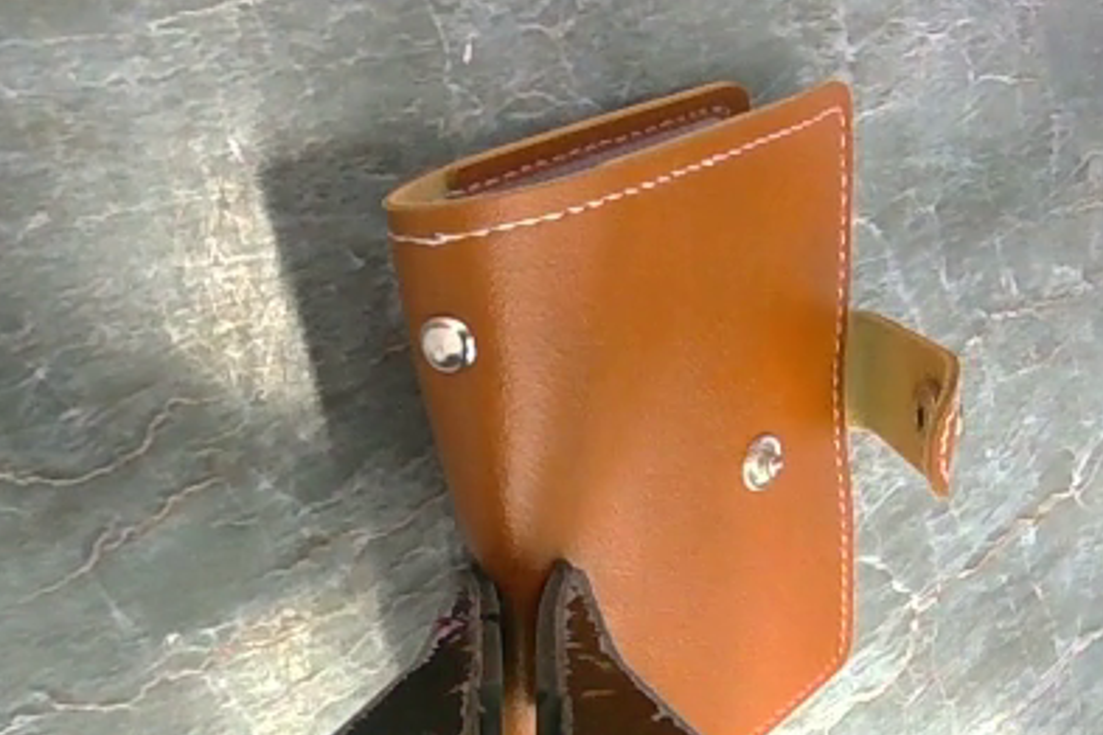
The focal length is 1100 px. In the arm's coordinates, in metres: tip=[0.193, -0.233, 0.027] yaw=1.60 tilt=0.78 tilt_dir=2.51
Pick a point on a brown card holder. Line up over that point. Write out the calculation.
Brown card holder: at (635, 405)
Where the gripper would land: (455, 560)
Gap right in the picture ≈ 0.013 m
Gap up in the picture ≈ 0.028 m
Picture right, in the arm's axes = (cos(yaw), sin(yaw)) = (cos(1.60), sin(1.60)) = (-0.029, 1.000)
Picture up, in the arm's axes = (-sin(yaw), cos(yaw)) = (-1.000, -0.029)
Move = gap right × picture right + gap up × picture up = 0.013 × (-0.029, 1.000) + 0.028 × (-1.000, -0.029) = (-0.028, 0.012) m
New position = tip + move = (0.193, -0.233) + (-0.028, 0.012) = (0.165, -0.221) m
Distance to move = √((-0.028)² + 0.012²) = 0.030 m
Already lined up (within 0.02 m)? 0.030 ≥ 0.02, so no
